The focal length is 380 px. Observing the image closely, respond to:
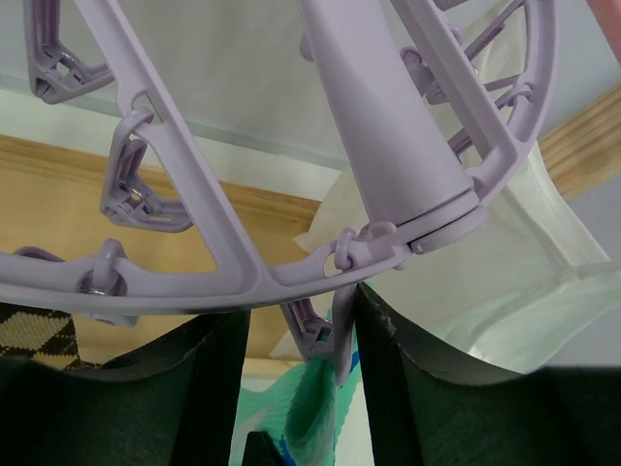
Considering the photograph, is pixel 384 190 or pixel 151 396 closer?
pixel 151 396

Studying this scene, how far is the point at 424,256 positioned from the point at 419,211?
17.3cm

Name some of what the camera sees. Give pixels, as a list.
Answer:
- round lilac plastic hanger [194, 283]

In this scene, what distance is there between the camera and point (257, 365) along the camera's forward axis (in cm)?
41.9

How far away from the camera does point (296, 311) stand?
0.443 feet

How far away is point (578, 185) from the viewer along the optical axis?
247 millimetres

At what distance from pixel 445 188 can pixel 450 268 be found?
151 millimetres

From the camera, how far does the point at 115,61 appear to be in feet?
0.320

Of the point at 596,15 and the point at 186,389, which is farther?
the point at 596,15

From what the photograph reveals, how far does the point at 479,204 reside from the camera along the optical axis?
0.370 feet

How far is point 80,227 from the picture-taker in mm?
450

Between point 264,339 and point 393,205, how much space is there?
404 mm

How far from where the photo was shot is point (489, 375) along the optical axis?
64mm

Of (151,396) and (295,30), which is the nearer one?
(151,396)

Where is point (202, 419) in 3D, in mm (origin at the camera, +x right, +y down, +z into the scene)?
(-23, 39, 80)

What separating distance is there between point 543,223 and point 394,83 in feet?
0.451

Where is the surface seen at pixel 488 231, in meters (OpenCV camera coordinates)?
(0.106, -0.003, 0.226)

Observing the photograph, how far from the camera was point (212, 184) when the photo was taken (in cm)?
10.0
